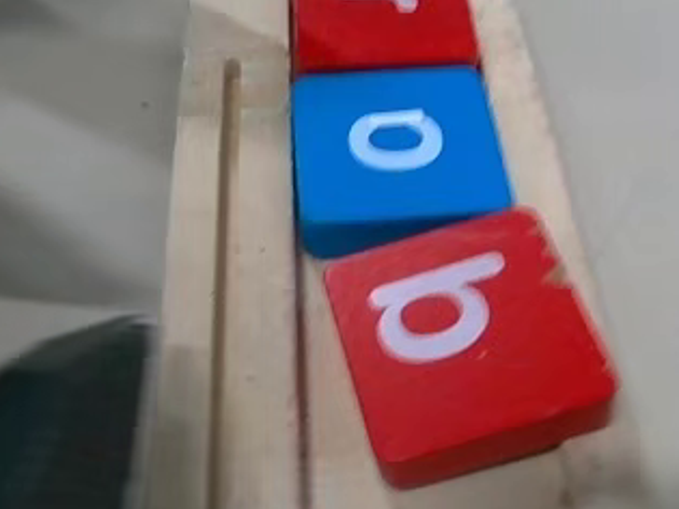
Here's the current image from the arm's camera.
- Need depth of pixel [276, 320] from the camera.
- Pixel [276, 320] sits about 118 mm away.
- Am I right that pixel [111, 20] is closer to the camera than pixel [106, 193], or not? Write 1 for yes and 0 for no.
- 0
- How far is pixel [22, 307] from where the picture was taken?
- The depth is 126 mm.
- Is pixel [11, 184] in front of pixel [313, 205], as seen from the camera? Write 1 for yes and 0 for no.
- 0
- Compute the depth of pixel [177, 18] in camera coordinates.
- It's 166 mm away.
